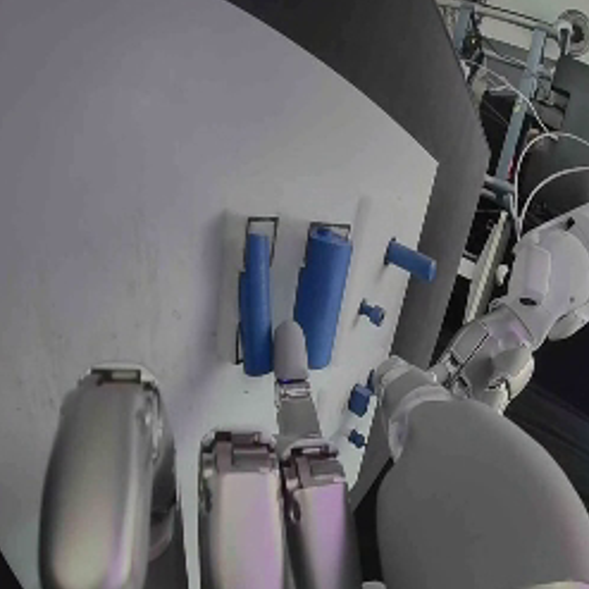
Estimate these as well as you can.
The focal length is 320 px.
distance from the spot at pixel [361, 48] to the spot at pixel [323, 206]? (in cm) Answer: About 8.3 cm.
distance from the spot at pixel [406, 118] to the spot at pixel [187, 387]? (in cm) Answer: About 23.4 cm.
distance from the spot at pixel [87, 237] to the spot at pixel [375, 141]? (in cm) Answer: About 18.8 cm.
